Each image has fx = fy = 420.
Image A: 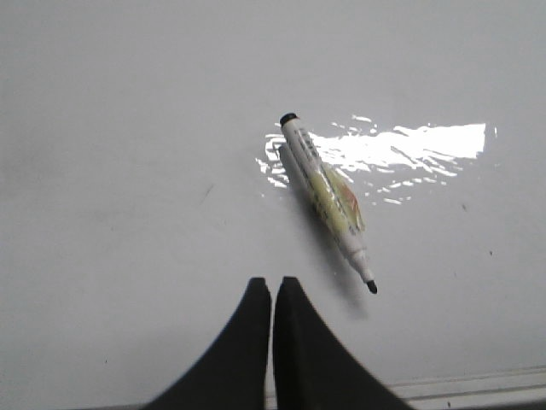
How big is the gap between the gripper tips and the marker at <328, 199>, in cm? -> 16 cm away.
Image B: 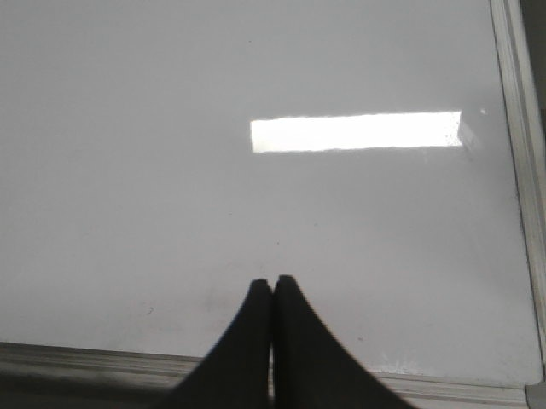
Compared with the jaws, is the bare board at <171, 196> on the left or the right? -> The bare board at <171, 196>? left.
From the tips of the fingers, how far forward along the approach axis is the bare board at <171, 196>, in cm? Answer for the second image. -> 17 cm from the fingertips.
